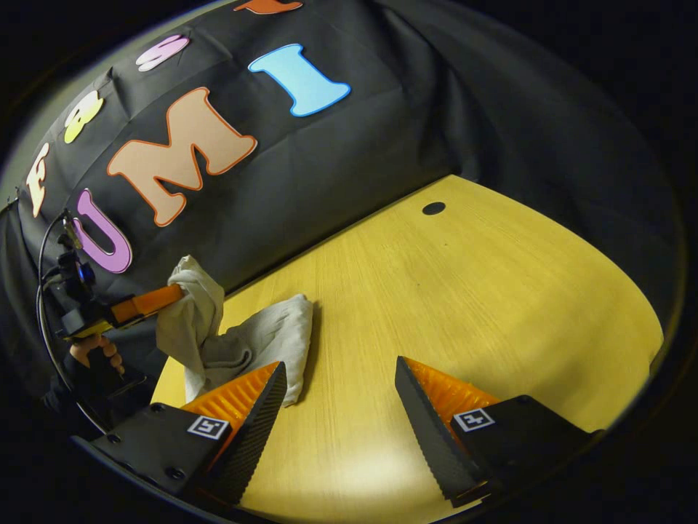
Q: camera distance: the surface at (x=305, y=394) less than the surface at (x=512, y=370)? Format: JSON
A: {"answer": false}
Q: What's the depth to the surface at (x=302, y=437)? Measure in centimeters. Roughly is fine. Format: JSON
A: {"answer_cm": 21}
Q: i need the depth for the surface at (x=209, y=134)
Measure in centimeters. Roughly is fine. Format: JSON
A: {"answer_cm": 39}
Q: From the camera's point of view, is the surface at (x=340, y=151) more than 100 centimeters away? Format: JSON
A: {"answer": false}
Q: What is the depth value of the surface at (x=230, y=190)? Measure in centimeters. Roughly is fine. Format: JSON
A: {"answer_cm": 48}
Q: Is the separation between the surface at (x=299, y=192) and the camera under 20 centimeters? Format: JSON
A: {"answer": false}
